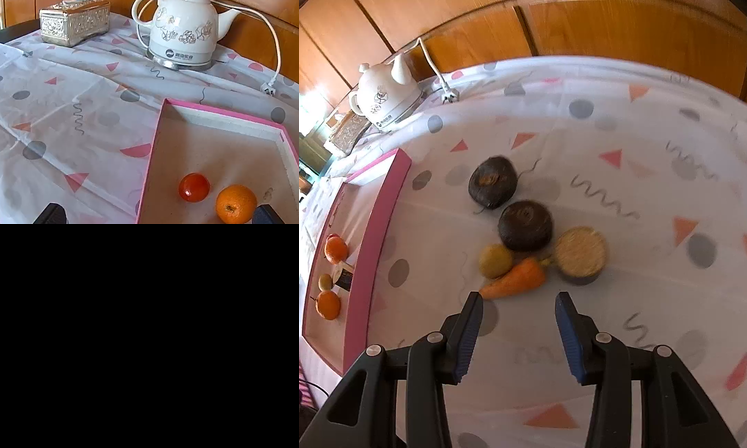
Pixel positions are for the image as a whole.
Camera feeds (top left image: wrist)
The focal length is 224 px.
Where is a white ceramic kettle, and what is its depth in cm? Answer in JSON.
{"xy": [183, 28], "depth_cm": 39.9}
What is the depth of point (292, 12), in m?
0.40
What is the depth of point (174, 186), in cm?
22.9
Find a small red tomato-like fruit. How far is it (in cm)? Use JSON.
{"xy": [194, 187], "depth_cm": 20.5}
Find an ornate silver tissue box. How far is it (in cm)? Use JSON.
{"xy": [74, 21], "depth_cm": 45.4}
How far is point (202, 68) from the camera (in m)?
0.47
